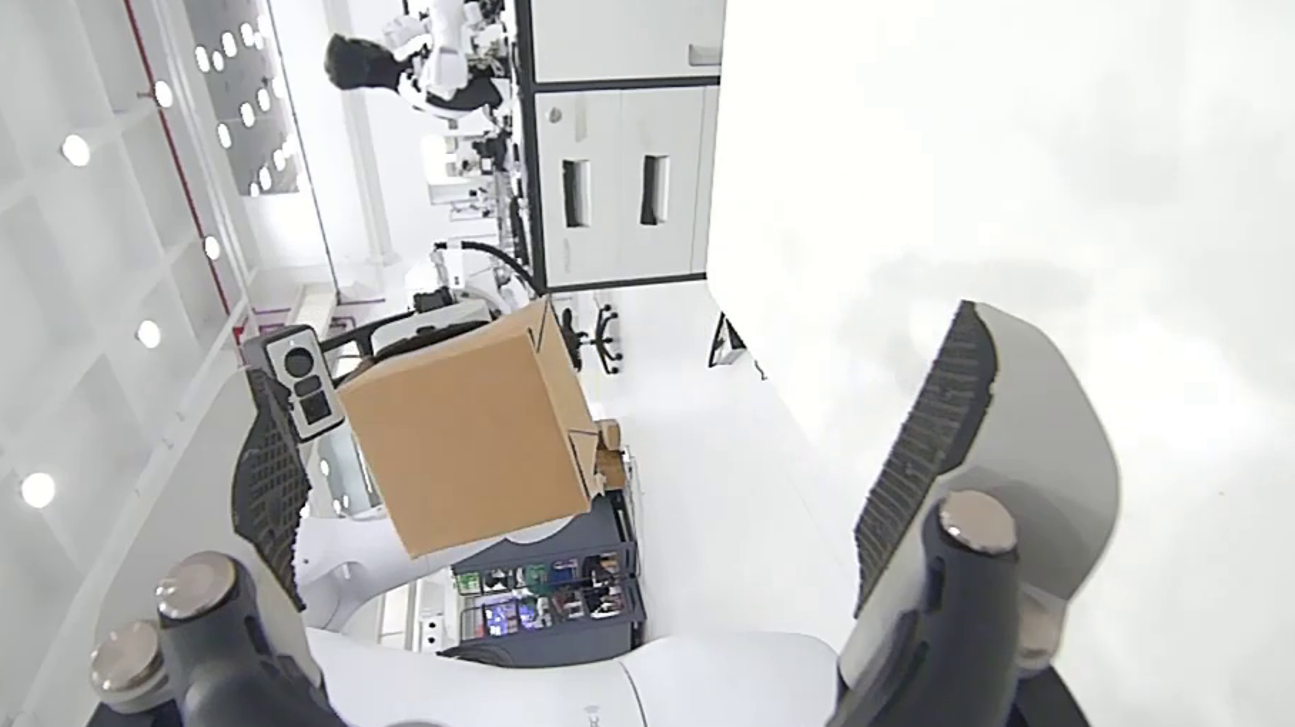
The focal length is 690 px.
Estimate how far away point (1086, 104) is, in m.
0.318
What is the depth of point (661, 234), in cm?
122.6
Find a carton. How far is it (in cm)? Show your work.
Location: (467, 438)
Edges: (448, 340), (521, 529)
Span in the image = √((521 - 448)² + (529 - 340)²) = 203 px
Real span ≈ 8.4 cm
Depth = focal length · real span / span in the image = 690 · 8.4 / 203 = 28.6 cm
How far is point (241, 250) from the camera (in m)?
6.924
